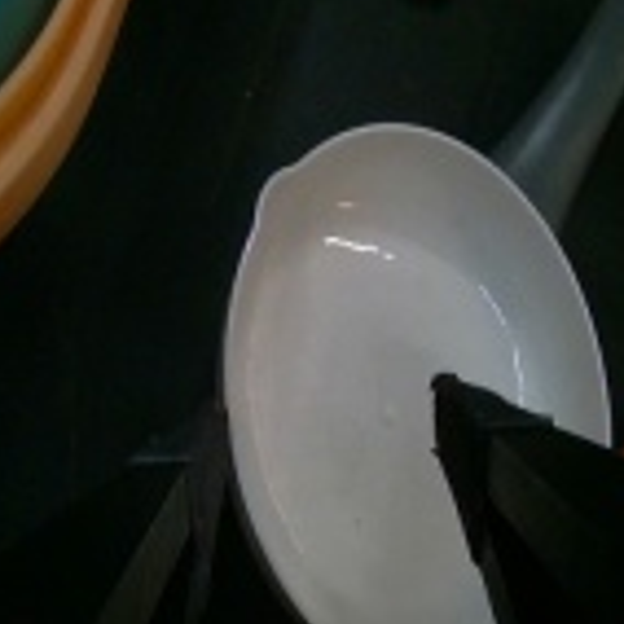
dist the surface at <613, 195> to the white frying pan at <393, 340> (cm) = 11.3
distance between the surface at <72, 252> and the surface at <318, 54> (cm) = 10.2
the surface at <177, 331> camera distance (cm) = 22.3
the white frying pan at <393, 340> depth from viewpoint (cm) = 22.9
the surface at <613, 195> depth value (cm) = 27.6
